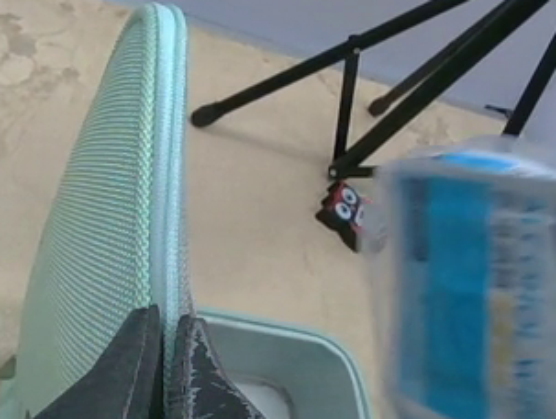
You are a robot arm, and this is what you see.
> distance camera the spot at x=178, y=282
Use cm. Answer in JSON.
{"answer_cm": 15}
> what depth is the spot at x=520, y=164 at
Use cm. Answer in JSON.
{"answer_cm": 12}
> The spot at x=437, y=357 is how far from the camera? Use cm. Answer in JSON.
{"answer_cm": 13}
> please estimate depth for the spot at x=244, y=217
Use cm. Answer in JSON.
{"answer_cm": 62}
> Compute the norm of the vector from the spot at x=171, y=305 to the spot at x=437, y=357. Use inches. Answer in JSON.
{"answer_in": 2}
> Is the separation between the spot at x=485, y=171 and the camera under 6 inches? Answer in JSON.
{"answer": true}
